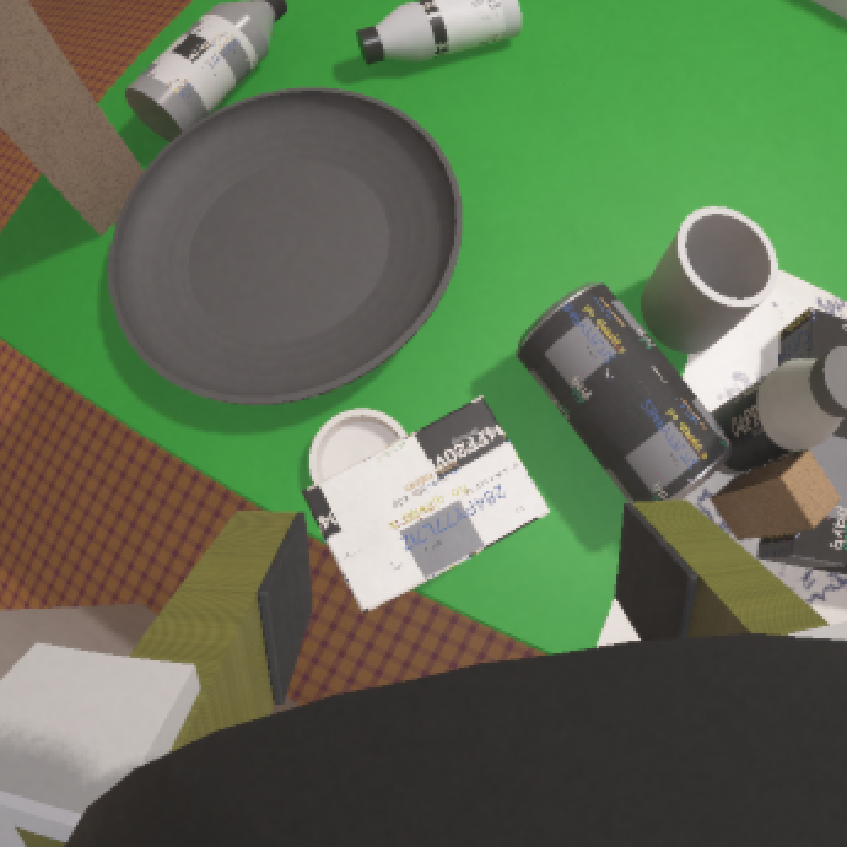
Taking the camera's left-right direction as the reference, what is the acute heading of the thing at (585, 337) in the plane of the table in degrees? 55
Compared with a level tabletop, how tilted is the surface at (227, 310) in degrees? 0
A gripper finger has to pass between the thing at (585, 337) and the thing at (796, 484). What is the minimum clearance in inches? 0.8
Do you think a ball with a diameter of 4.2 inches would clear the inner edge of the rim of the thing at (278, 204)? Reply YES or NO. YES
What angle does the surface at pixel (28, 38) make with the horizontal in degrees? 90
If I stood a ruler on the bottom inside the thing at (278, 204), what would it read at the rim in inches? 1.2
